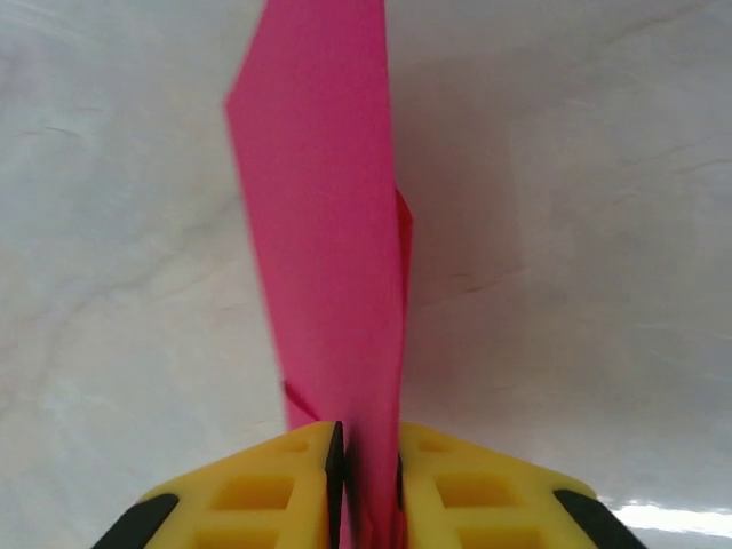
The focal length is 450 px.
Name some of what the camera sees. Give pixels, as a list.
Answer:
- paper plane (326, 230)

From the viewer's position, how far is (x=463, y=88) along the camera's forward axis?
113 millimetres

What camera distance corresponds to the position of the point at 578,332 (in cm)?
10.8

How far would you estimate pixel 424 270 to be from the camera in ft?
0.41

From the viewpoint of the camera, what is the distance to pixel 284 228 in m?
0.13

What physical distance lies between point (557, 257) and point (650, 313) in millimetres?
23

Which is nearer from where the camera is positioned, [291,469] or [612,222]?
[291,469]

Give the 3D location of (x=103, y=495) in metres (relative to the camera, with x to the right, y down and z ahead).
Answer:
(-0.124, 0.107, 0.216)

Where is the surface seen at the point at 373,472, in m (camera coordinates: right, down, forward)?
(0.002, 0.035, 0.079)

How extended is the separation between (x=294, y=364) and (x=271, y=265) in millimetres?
32

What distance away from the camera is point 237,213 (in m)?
0.15

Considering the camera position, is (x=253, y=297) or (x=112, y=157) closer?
(x=253, y=297)

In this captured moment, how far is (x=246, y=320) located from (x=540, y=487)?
11.5 centimetres

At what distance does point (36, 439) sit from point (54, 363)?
54mm

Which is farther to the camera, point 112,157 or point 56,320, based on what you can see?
point 56,320

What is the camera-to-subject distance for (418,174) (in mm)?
122

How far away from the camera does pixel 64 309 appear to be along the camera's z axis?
0.691 feet

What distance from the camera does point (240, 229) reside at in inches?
6.03
